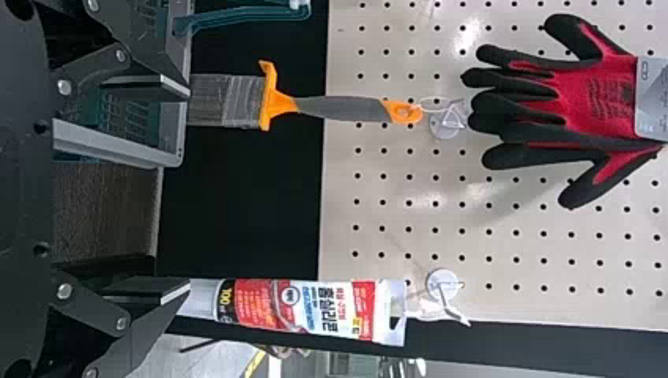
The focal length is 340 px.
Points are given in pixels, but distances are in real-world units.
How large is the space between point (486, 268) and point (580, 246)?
104 mm

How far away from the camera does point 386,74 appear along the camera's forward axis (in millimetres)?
398

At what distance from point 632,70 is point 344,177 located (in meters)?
0.28

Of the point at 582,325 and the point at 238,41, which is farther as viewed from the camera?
the point at 238,41

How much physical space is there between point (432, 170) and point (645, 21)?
290 mm

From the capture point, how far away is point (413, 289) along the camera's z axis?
1.237ft

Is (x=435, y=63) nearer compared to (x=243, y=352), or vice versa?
(x=435, y=63)

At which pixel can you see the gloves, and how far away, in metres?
(575, 103), 0.283 metres

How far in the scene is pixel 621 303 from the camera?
36.1 centimetres

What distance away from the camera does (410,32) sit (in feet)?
1.31

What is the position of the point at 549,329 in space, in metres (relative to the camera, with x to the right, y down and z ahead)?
(0.228, 0.155, 0.369)

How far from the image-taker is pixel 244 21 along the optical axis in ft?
1.40

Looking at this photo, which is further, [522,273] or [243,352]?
[243,352]

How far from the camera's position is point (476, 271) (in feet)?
1.23

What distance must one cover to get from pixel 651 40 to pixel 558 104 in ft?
0.70

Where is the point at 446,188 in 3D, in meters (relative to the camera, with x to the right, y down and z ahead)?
(0.120, 0.001, 0.383)

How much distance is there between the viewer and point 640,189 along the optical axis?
36.7 centimetres

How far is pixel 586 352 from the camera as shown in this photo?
1.199 feet
